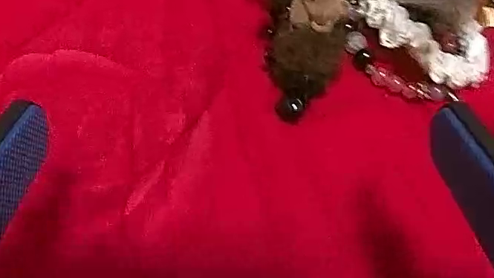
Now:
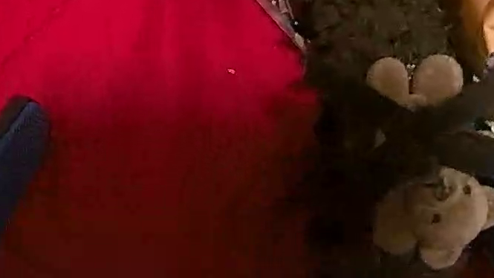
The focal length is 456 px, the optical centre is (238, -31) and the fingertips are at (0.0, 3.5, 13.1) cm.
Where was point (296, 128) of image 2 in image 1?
[261, 10]
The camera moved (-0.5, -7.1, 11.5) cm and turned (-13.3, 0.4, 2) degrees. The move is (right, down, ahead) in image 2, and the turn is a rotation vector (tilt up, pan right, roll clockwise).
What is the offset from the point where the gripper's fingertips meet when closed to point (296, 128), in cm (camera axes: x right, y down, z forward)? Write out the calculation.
In image 1: (261, 10)
Lens distortion: small
Without the rotation = (261, 10) rotated by (13.3, -0.4, -2) degrees = (257, -97)
Shift in y = -97 − 128 = -225 px
Pixels from centre = -97 − (-31) = -66 px
Depth = (focal length × move down − pixels from centre × move ahead) / shift = (456 × (-7.1) − (-66) × 11.5) / (-225) = (-3237.6 − (-759)) / (-225) = -2478.6 / (-225) = 11.0 cm
Right of the camera ≈ 1.5 cm
Down from the camera ≈ 4.0 cm
Offset = (right, down, depth) − fingertips = (1.5, 4.0, 11.0) − (0.0, 3.5, 13.1) = (1.5, 0.5, -2.1) cm
If I closed now, would that point be between the fingertips? yes
